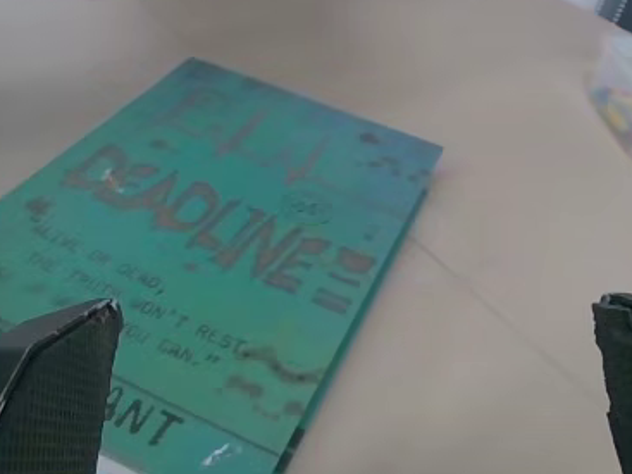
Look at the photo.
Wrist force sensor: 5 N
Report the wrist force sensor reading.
5 N
Tell me how far into the scene the teal book @ column 167, row 268 sits, measured from the camera. Answer in millimetres. Just the number.
273
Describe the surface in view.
It's a pale, beige surface with a thin line running across it.
i need the depth for the surface at column 551, row 137
Answer in millimetres. Just the number.
447
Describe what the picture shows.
A teal book with the title "DEADLINE" on its cover lies on a pale surface between dark gripper fingers, with a blurry, translucent container holding colourful things at the upper right.
Which is closest to the camera between the surface at column 593, row 130 and the surface at column 419, row 435?
surface at column 419, row 435
dist the surface at column 309, row 73 to the teal book @ column 167, row 268 (millimetres)? Just the number.
226
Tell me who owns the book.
I can't tell from the photo who owns it.
